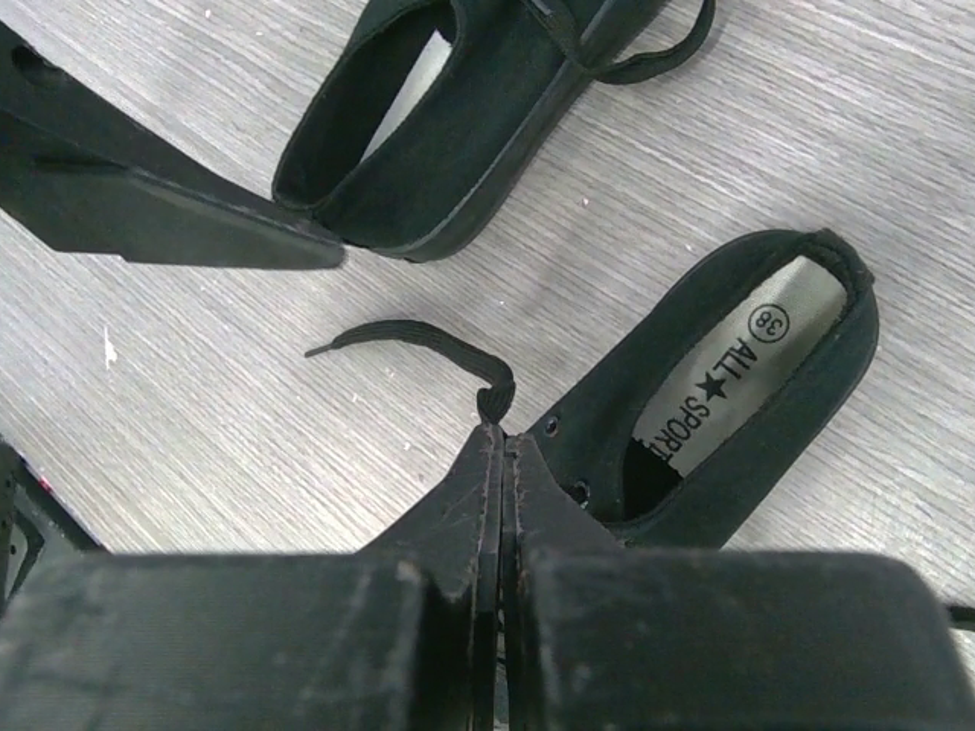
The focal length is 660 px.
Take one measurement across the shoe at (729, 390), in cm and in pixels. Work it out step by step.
Real size ≈ 6.3 cm
Endpoints: (652, 313), (797, 457)
Size in pixels = √((797 - 652)² + (457 - 313)²) = 204 px
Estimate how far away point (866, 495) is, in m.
0.23
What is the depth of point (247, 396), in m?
0.33
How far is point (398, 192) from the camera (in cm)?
23.5
